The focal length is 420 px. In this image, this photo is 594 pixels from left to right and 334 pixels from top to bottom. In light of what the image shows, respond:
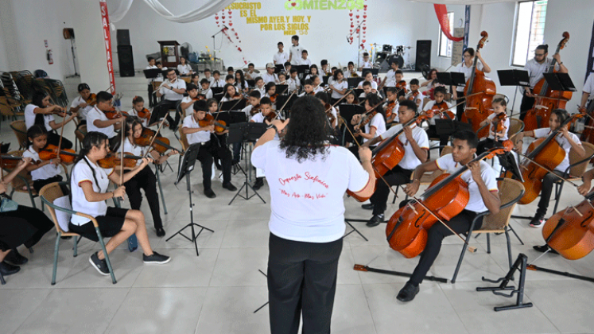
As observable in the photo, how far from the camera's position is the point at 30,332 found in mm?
2424

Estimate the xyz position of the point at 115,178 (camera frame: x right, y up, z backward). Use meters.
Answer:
(-1.33, -0.08, -3.06)

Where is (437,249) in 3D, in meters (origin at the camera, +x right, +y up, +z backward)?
(0.89, -0.52, -2.64)

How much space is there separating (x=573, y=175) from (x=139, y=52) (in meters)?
13.1

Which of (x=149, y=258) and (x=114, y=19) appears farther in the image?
(x=114, y=19)

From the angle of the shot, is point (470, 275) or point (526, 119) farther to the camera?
point (526, 119)

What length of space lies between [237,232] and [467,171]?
192cm

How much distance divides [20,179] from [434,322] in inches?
137

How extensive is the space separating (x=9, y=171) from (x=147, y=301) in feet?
6.29

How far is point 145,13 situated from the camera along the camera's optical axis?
43.7ft

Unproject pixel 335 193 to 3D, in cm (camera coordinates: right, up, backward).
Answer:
(16, -11, -168)

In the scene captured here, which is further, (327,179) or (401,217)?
(401,217)

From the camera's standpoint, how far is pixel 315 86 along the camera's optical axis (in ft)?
21.8

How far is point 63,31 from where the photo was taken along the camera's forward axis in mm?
11969

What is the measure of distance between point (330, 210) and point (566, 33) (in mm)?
4902

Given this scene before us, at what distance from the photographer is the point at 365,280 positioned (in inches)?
113

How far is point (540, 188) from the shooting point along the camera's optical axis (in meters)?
3.52

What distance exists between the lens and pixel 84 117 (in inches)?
222

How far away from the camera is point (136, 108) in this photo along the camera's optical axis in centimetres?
515

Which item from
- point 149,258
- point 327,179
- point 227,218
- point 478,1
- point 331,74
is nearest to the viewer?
point 327,179

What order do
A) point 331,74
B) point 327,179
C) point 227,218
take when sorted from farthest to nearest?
point 331,74, point 227,218, point 327,179

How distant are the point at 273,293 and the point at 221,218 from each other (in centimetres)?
214

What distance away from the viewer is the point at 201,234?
11.8 feet
